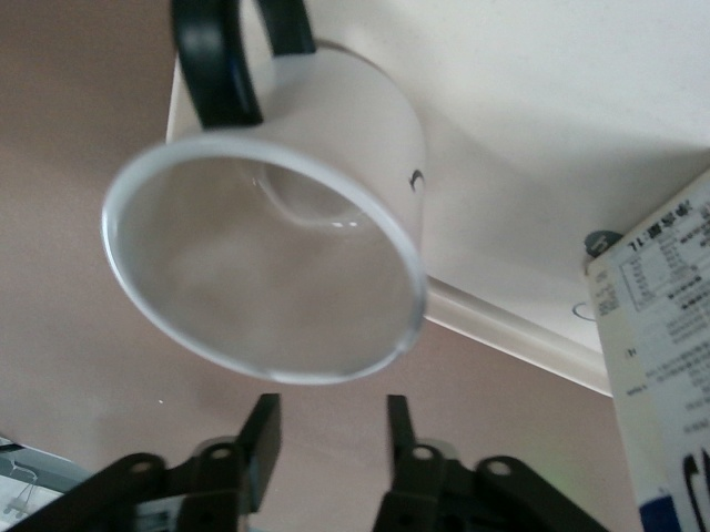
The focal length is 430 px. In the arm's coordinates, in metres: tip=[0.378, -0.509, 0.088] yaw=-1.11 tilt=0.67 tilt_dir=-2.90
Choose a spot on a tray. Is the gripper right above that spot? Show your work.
Tray: pixel (555, 133)
Going straight down, the gripper lands at: (365, 269)
Error right in the image ≈ 0.075 m
Error up in the image ≈ 0.083 m
Image right, in the arm's axes = (cos(yaw), sin(yaw)) = (cos(-1.11), sin(-1.11)) = (0.445, -0.896)
Image up, in the arm's axes = (-sin(yaw), cos(yaw)) = (0.896, 0.445)
Move = error right * image right + error up * image up = 0.075 * (0.445, -0.896) + 0.083 * (0.896, 0.445) = (0.108, -0.030) m
Goal = tip + move = (0.378, -0.509) + (0.108, -0.030) = (0.486, -0.539) m
Distance to move = sqrt(0.108^2 + (-0.030)^2) = 0.112 m
Lined up (within 0.02 m)? 0.112 >= 0.02, so no
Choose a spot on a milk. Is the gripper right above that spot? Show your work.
Milk: pixel (666, 334)
Going straight down, the gripper lands at: (365, 269)
Error right in the image ≈ 0.118 m
Error up in the image ≈ 0.033 m, after correcting for the viewing angle (in raw pixels, the point is below the landing spot)
Image right, in the arm's axes = (cos(yaw), sin(yaw)) = (cos(-1.11), sin(-1.11)) = (0.445, -0.896)
Image up, in the arm's axes = (-sin(yaw), cos(yaw)) = (0.896, 0.445)
Move = error right * image right + error up * image up = 0.118 * (0.445, -0.896) + 0.033 * (0.896, 0.445) = (0.082, -0.091) m
Goal = tip + move = (0.378, -0.509) + (0.082, -0.091) = (0.460, -0.600) m
Distance to move = sqrt(0.082^2 + (-0.091)^2) = 0.122 m
Lined up (within 0.02 m)? 0.122 >= 0.02, so no
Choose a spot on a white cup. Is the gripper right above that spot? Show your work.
White cup: pixel (345, 123)
Going straight down, the gripper lands at: (365, 269)
Error right in the image ≈ 0.003 m
Error up in the image ≈ 0.108 m
Image right, in the arm's axes = (cos(yaw), sin(yaw)) = (cos(-1.11), sin(-1.11)) = (0.445, -0.896)
Image up, in the arm's axes = (-sin(yaw), cos(yaw)) = (0.896, 0.445)
Move = error right * image right + error up * image up = 0.003 * (0.445, -0.896) + 0.108 * (0.896, 0.445) = (0.098, 0.045) m
Goal = tip + move = (0.378, -0.509) + (0.098, 0.045) = (0.476, -0.464) m
Distance to move = sqrt(0.098^2 + 0.045^2) = 0.108 m
Lined up (within 0.02 m)? 0.108 >= 0.02, so no
